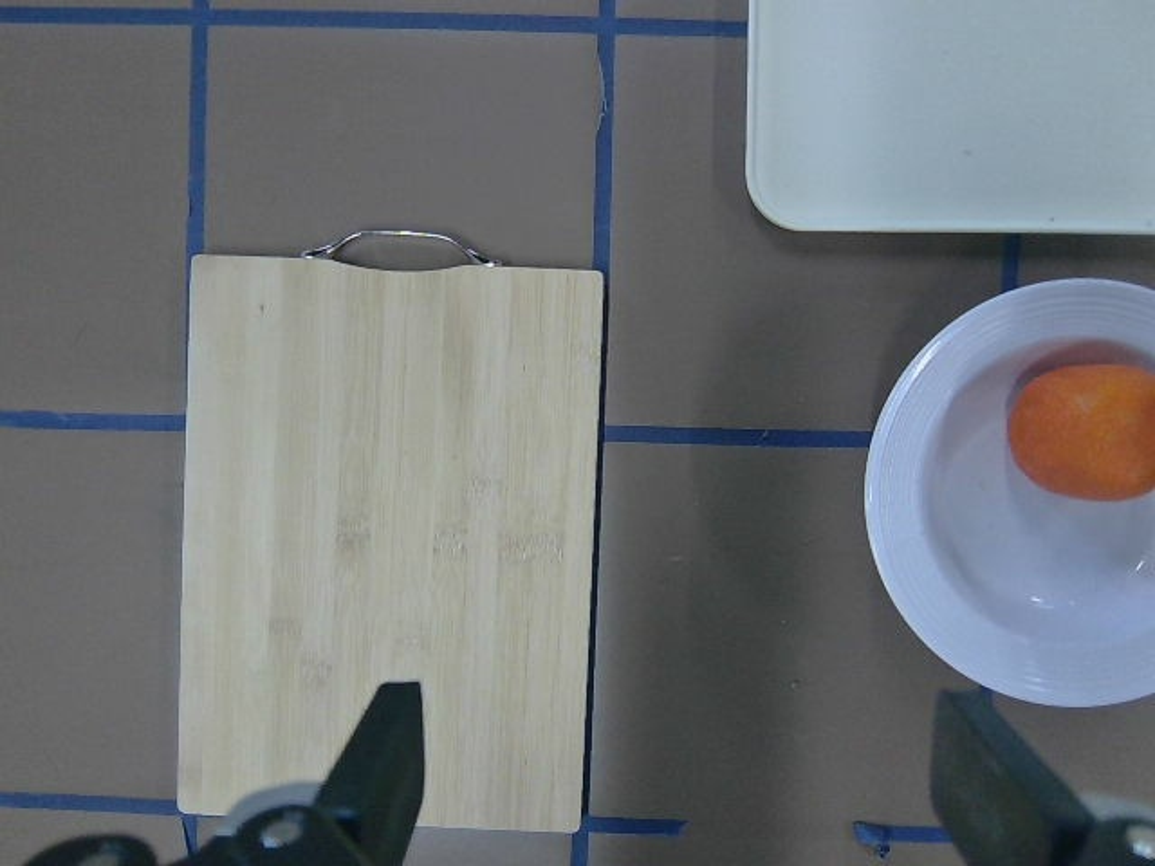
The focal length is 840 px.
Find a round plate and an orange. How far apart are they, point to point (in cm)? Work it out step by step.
Round plate: at (1020, 581), depth ≈ 49.9 cm
Orange: at (1080, 428), depth ≈ 44.8 cm
Offset across the image ≈ 9.1 cm
Depth offset = 49.9 - 44.8 = 5.1 cm
Distance = √(offset across the image² + depth offset²) = √(9.1² + 5.1²) = 10.4 cm
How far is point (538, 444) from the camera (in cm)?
49.5
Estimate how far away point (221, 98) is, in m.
0.501
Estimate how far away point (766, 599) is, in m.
0.507
